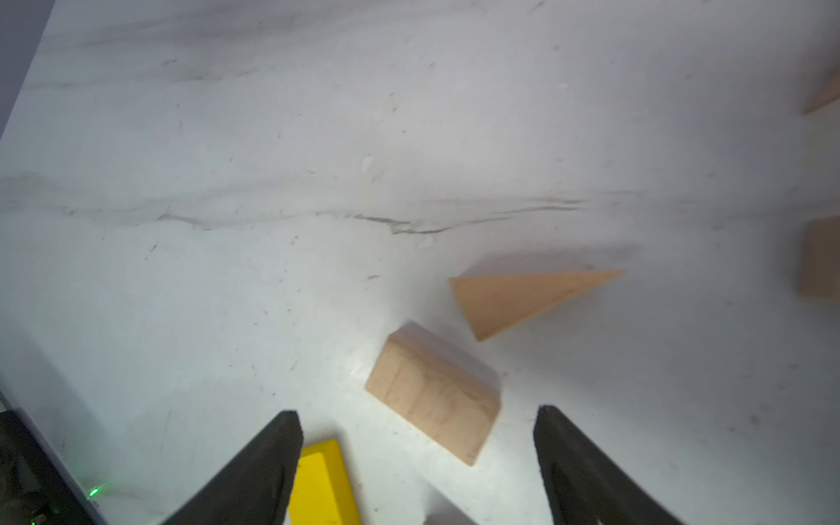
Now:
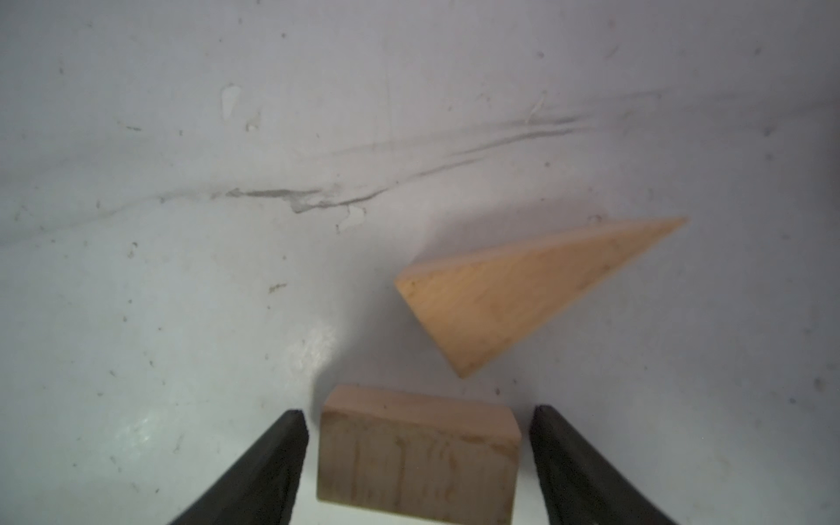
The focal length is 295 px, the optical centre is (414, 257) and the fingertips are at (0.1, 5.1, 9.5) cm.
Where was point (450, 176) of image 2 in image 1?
[491, 226]
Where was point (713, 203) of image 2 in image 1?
[673, 269]
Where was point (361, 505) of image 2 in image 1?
[388, 404]
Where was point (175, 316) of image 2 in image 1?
[309, 284]
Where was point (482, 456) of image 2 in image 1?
[472, 408]
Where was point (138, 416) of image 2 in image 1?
[274, 342]
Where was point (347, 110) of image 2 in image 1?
[434, 178]
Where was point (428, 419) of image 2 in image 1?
[447, 372]
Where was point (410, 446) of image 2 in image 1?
[430, 382]
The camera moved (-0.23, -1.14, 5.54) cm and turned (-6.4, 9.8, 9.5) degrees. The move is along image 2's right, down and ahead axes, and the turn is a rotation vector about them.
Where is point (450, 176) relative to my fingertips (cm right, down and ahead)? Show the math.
Same point in image 1: (491, 226)
Lens distortion: small
Without the rotation = (491, 226) rotated by (6.4, -9.8, -9.5) degrees = (431, 185)
Disparity in x = 431 − 450 = -19 px
Pixels from centre = 431 − 414 = 17 px
Depth = (focal length × move right − pixels from centre × move ahead) / disparity = (295 × (-0.23) − 17 × 5.54) / (-19) = (-67.85 − 94.18) / (-19) = -162.03 / (-19) = 8.5 cm
Right of the camera = (x − centre x) × depth / focal length = (450 − 414) × 8.5 / 295 = 1.0 cm
Down from the camera = (y − centre y) × depth / focal length = (176 − 257) × 8.5 / 295 = -2.3 cm
Offset = (right, down, depth) − fingertips = (1.0, -2.3, 8.5) − (0.1, 5.1, 9.5) = (0.9, -7.4, -1.0) cm
If I closed now, would that point be between the fingertips? no
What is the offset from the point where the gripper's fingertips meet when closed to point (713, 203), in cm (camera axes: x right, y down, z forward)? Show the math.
Same point in image 1: (673, 269)
Lens distortion: small
Without the rotation = (673, 269) rotated by (6.4, -9.8, -9.5) degrees = (593, 202)
Disparity in x = 593 − 713 = -120 px
Pixels from centre = 593 − 414 = 179 px
Depth = (focal length × move right − pixels from centre × move ahead) / disparity = (295 × (-0.23) − 179 × 5.54) / (-120) = (-67.85 − 991.66) / (-120) = -1059.51 / (-120) = 8.8 cm
Right of the camera = (x − centre x) × depth / focal length = (713 − 414) × 8.8 / 295 = 8.9 cm
Down from the camera = (y − centre y) × depth / focal length = (203 − 257) × 8.8 / 295 = -1.6 cm
Offset = (right, down, depth) − fingertips = (8.9, -1.6, 8.8) − (0.1, 5.1, 9.5) = (8.8, -6.7, -0.7) cm
If I closed now, would that point be between the fingertips? no
